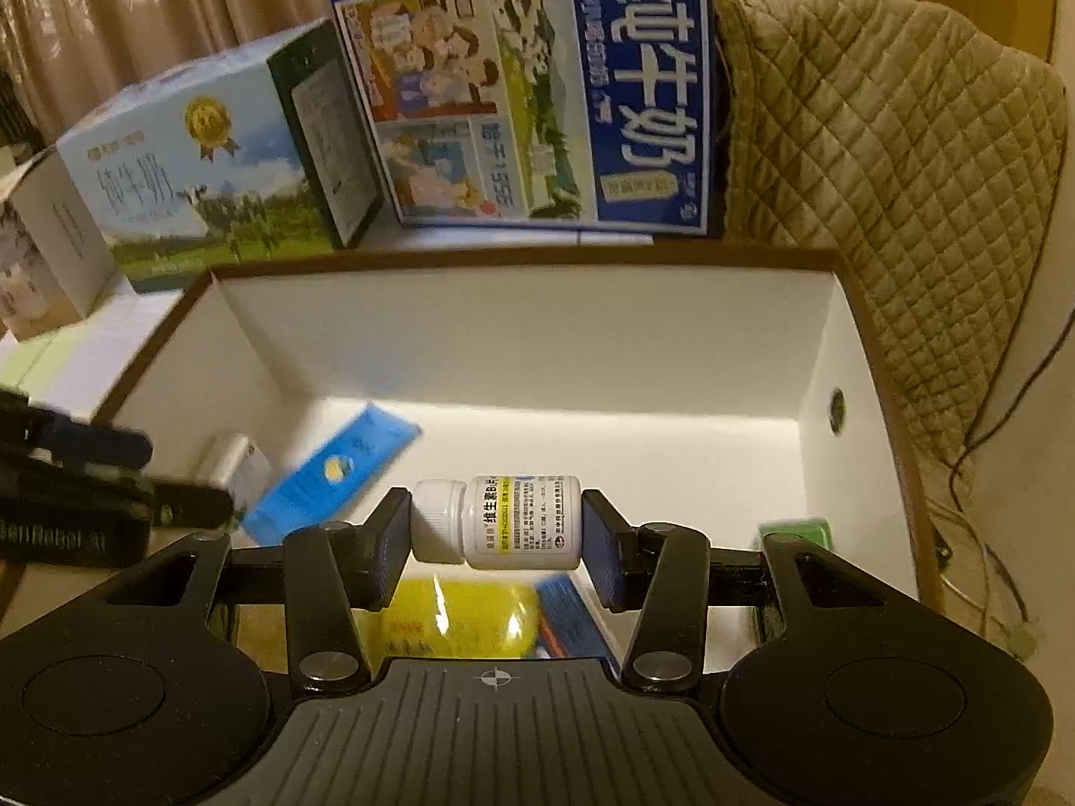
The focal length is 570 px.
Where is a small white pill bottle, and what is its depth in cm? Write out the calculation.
Location: (494, 524)
Edge pixels: (496, 476), (496, 569)
Apparent size = 569 - 476 = 93 px
Actual size: about 2.3 cm
Distance from the camera = focal length * actual size / apparent size = 570 * 2.3 / 93 = 14.1 cm
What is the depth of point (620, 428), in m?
0.316
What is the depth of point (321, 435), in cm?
35.3
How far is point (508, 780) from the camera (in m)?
0.041
